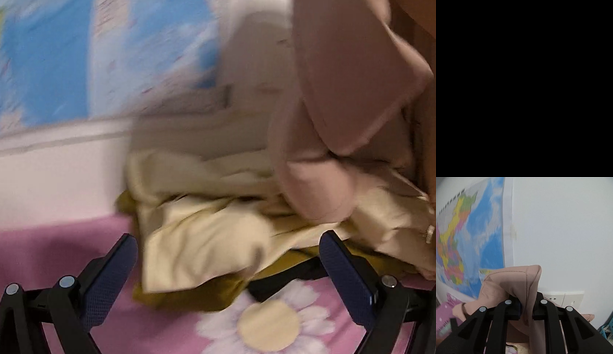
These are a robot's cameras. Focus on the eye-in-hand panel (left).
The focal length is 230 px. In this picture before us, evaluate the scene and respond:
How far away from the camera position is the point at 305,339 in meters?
0.146

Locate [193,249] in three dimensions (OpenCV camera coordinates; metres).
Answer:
(-0.016, 0.049, 0.146)

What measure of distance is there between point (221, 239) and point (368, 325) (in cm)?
11.0

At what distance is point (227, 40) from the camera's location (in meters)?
0.176

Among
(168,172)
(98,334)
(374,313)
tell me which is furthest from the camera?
(168,172)

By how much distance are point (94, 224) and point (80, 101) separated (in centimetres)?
11.4

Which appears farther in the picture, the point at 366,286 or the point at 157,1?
the point at 157,1

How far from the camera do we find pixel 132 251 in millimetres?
100

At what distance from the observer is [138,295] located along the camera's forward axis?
0.514 ft

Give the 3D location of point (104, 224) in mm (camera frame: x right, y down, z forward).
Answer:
(-108, 46, 192)

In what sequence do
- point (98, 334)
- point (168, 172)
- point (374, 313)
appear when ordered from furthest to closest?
point (168, 172)
point (98, 334)
point (374, 313)

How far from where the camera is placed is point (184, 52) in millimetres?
162

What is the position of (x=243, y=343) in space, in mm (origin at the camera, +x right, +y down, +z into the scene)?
(18, 130, 140)

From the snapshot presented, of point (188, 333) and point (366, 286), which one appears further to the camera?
point (188, 333)

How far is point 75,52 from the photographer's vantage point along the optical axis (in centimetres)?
12.1

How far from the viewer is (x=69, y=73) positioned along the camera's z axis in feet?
0.418

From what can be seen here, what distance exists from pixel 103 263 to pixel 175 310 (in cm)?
10.8

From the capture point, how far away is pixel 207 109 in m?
0.204

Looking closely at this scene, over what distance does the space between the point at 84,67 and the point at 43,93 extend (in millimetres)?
37

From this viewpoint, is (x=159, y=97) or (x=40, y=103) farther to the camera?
(x=159, y=97)

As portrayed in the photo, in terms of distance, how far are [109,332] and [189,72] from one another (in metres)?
0.220

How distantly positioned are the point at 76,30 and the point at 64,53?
1.9cm

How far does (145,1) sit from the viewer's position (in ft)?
0.406
